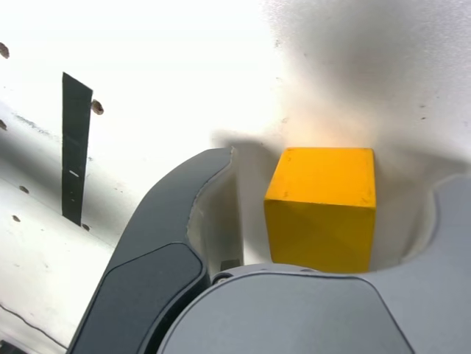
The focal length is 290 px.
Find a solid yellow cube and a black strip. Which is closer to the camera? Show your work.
Solid yellow cube: pixel (319, 202), depth: about 10.4 cm
Black strip: pixel (76, 94), depth: about 16.7 cm
Depths: 10.4 < 16.7
Answer: solid yellow cube
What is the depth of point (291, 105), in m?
0.13
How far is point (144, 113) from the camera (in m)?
0.16
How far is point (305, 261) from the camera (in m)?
0.12
